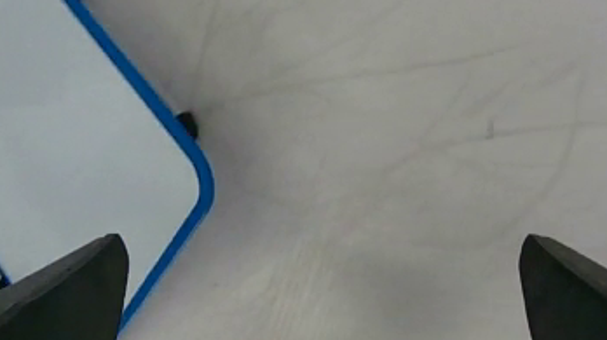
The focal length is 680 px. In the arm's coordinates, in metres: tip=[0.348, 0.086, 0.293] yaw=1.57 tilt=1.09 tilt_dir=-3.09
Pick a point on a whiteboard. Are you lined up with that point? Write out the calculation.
Whiteboard: at (40, 133)
Spot straight below the gripper: (373, 291)
Offset right in the picture ≈ -0.167 m
Offset up in the picture ≈ 0.079 m
Picture right, in the arm's axes = (cos(yaw), sin(yaw)) = (cos(1.57), sin(1.57)) = (0.001, 1.000)
Picture up, in the arm's axes = (-sin(yaw), cos(yaw)) = (-1.000, 0.001)
Move = offset right × picture right + offset up × picture up = -0.167 × (0.001, 1.000) + 0.079 × (-1.000, 0.001) = (-0.079, -0.167) m
Goal = tip + move = (0.348, 0.086) + (-0.079, -0.167) = (0.269, -0.081) m
Length of the move = √((-0.079)² + (-0.167)²) = 0.185 m
Lined up (within 0.02 m)? 0.185 ≥ 0.02, so no
